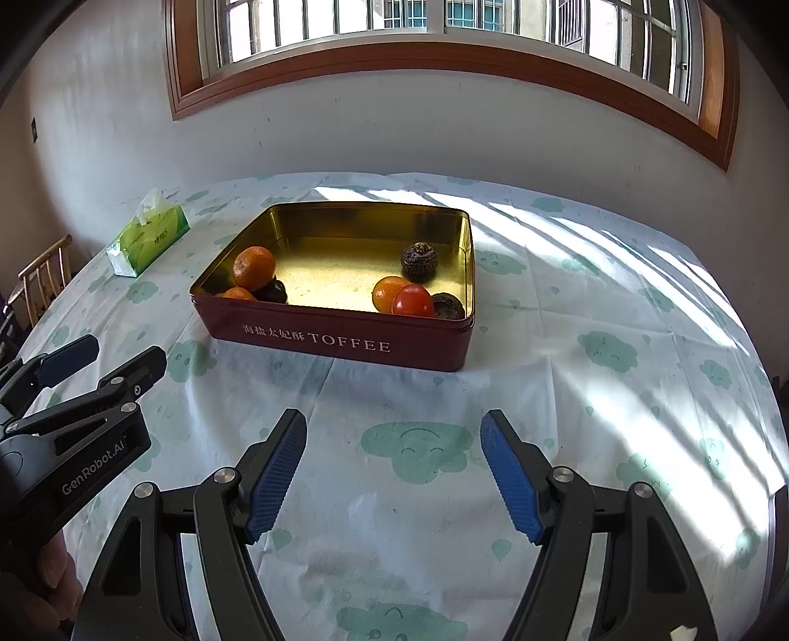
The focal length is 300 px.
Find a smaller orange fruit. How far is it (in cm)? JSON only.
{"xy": [386, 291], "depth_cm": 23.8}
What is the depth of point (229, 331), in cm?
23.3
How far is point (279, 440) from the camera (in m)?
0.087
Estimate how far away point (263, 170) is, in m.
0.685
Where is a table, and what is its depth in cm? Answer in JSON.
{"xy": [592, 395], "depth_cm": 19.9}
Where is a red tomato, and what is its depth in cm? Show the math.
Pixel: (412, 301)
Endpoints: (393, 298), (432, 301)
Size in the image = √((432 − 393)² + (301 − 298)²) = 39 px
Physical size ≈ 2.7 cm
Distance = focal length × physical size ÷ size in the image = 300 × 2.7 ÷ 39 = 20.8 cm
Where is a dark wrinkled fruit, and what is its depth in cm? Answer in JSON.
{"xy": [448, 306], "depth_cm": 22.4}
